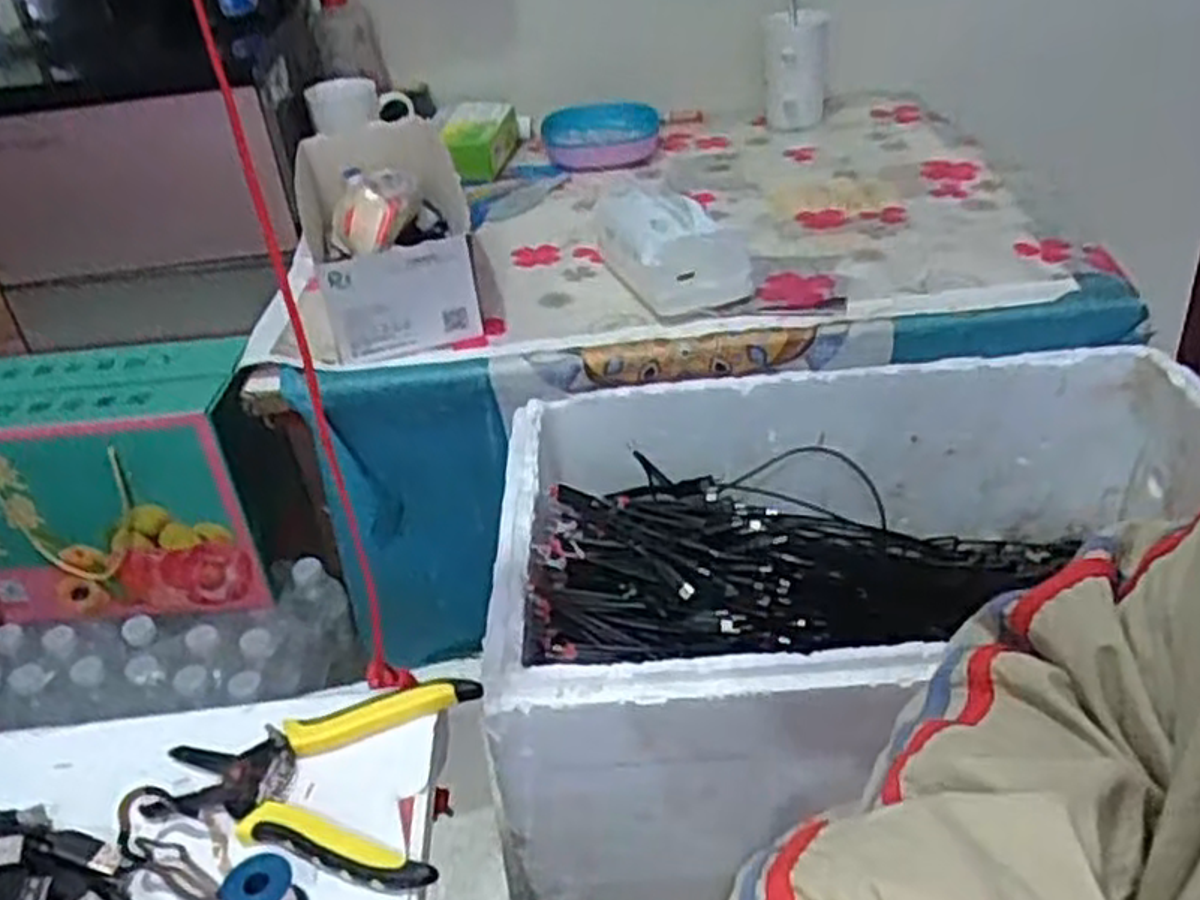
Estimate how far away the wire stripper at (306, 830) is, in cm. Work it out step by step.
Opposite edges: (168, 756), (480, 682)
Real size ≈ 15.9 cm
Size in the image = √((480 − 168)² + (756 − 682)²) = 321 px
Focal length ≈ 1040 px
Depth = focal length × real size ÷ size in the image = 1040 × 15.9 ÷ 321 = 51.5 cm
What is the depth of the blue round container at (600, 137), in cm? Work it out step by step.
Opposite edges: (541, 140), (660, 134)
Real size ≈ 14.1 cm
Size in the image = √((660 − 541)² + (140 − 134)²) = 119 px
Depth = focal length × real size ÷ size in the image = 1040 × 14.1 ÷ 119 = 123.2 cm
